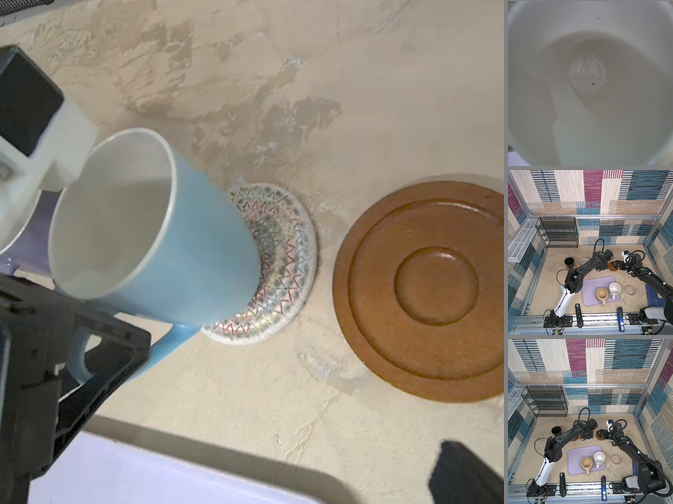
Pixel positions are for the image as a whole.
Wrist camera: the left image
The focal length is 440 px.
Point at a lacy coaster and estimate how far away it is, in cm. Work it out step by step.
Position in the image: (281, 271)
Edges: (252, 343), (281, 187)
Size in pixels = √((281 - 252)² + (343 - 187)²) = 159 px
True size ≈ 9.9 cm
Depth = focal length × true size / size in pixels = 440 × 9.9 / 159 = 27.4 cm
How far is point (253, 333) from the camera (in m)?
0.28
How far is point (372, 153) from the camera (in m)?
0.28
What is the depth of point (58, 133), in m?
0.17
